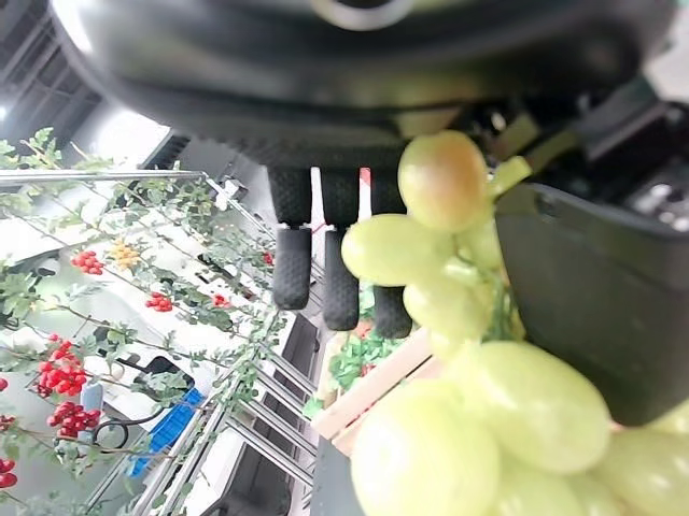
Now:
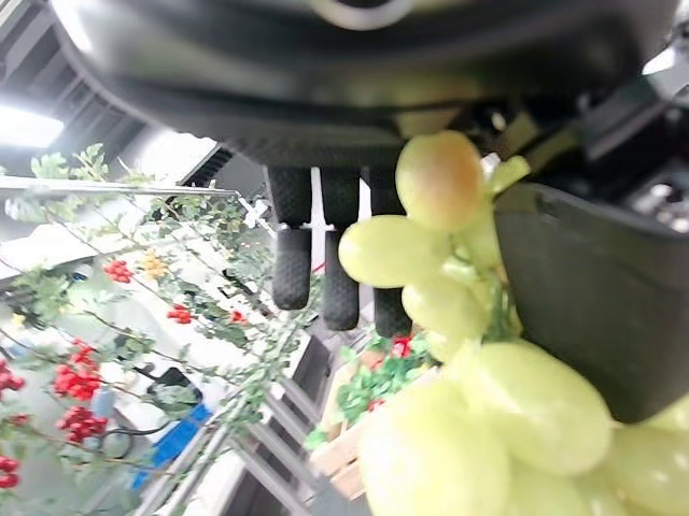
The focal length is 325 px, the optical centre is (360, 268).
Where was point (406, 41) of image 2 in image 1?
on the gripper
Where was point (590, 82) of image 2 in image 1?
on the gripper
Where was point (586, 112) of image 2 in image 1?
on the gripper
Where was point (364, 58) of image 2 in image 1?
on the gripper
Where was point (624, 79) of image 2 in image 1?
on the gripper
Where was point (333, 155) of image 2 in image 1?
on the gripper
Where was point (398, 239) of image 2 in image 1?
moved
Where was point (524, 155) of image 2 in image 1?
on the gripper
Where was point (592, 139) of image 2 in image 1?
on the gripper
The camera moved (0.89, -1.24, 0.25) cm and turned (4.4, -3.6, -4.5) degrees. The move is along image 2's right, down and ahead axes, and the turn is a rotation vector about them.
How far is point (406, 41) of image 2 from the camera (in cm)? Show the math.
Same point in image 1: it moves with the camera, so can't triangulate
Depth ≈ 4.5 cm
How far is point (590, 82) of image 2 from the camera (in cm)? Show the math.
Same point in image 1: it moves with the camera, so can't triangulate
Depth ≈ 4.9 cm
